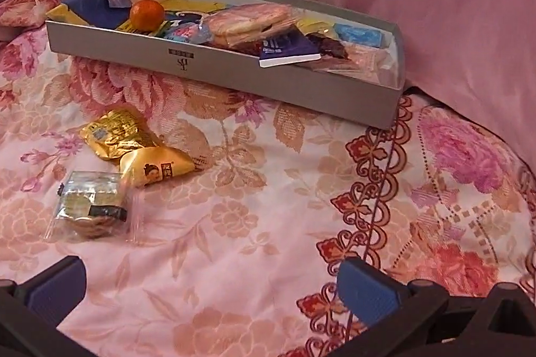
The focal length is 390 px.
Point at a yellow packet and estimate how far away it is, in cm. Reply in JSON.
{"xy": [159, 166], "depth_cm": 32.0}
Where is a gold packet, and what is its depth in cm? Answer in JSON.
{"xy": [118, 134], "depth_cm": 35.0}
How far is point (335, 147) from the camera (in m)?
0.308
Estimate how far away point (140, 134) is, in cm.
35.0
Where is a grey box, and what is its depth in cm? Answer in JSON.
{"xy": [315, 92], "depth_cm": 29.5}
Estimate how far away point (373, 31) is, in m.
0.459
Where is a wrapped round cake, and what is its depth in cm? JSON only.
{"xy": [246, 24], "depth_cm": 29.9}
